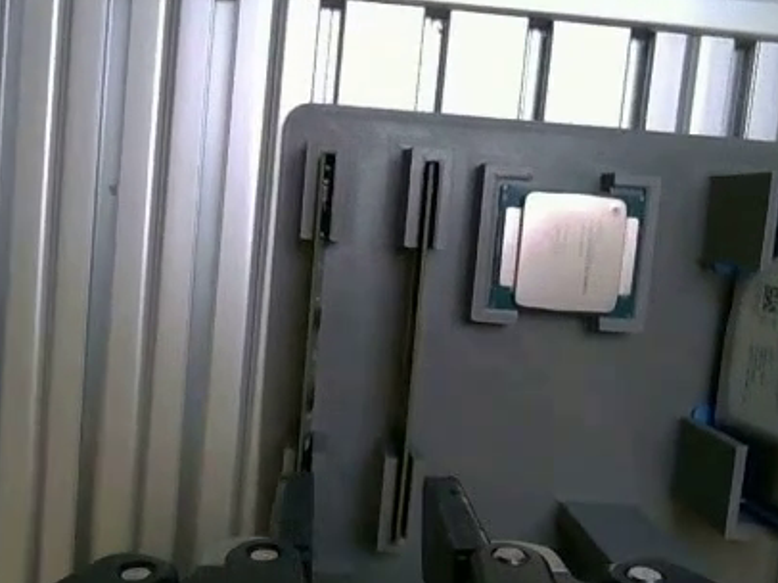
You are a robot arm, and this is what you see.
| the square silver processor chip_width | 0.039 m |
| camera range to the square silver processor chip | 0.271 m |
